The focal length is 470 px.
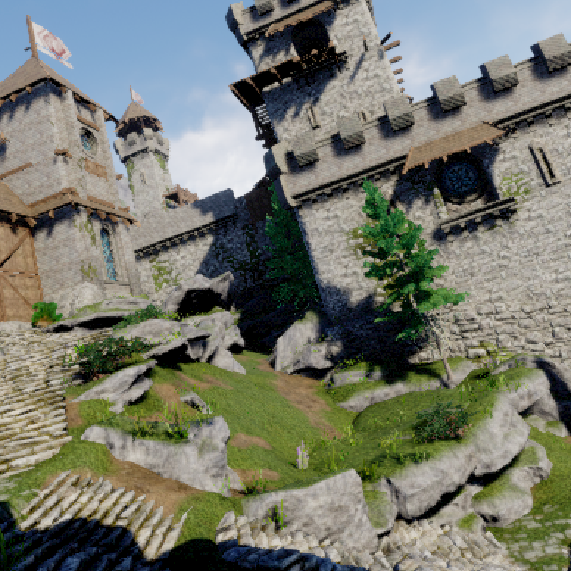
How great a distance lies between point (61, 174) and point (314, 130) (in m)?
17.7

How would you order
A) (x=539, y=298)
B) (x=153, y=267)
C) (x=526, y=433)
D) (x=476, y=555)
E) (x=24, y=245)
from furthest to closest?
(x=153, y=267) → (x=24, y=245) → (x=539, y=298) → (x=526, y=433) → (x=476, y=555)

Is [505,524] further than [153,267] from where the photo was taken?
No

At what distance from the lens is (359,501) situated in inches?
506

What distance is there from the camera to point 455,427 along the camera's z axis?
52.0 ft

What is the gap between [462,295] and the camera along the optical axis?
22175 millimetres

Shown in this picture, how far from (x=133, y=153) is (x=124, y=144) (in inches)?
93.0

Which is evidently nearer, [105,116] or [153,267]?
[105,116]

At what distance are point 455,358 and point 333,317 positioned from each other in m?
7.08

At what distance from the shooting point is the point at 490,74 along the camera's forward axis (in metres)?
24.9

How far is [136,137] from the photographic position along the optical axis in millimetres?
73814

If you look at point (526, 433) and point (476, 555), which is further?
point (526, 433)

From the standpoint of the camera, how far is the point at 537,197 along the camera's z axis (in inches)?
983

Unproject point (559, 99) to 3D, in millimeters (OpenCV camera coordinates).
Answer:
(15164, -10329, 24405)

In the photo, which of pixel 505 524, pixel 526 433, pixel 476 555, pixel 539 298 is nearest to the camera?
pixel 476 555

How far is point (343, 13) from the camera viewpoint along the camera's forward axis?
3400 centimetres

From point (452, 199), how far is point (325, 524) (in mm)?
19960

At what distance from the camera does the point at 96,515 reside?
33.7 feet

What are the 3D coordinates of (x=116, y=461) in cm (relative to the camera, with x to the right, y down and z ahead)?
(-416, 424, 1251)

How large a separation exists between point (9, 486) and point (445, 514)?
38.9 feet

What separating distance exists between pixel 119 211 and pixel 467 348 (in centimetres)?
2520

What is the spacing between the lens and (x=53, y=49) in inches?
1458

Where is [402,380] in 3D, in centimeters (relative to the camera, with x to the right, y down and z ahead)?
(565, 438, 2327)
